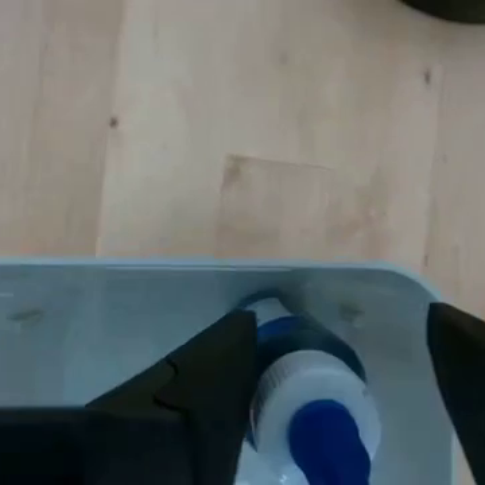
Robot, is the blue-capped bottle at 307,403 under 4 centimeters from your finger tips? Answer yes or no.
Yes.

